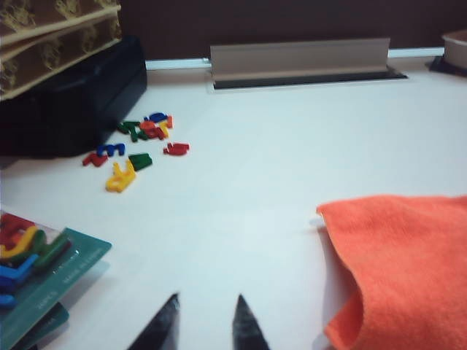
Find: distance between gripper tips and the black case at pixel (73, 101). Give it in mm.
358 millimeters
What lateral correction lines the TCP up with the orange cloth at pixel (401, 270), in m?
0.109 meters to the right
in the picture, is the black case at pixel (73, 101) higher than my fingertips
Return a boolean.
true
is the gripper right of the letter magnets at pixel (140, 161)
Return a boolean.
true
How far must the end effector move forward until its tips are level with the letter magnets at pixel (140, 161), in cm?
28.4 centimeters
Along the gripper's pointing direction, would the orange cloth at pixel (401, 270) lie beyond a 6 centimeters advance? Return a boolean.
true
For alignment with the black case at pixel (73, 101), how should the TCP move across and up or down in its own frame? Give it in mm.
183 millimeters to the left / 30 millimeters down
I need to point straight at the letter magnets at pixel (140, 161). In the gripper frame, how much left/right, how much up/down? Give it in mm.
111 millimeters to the left / 95 millimeters down
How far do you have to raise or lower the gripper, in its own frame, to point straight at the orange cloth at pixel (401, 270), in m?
0.073 meters down
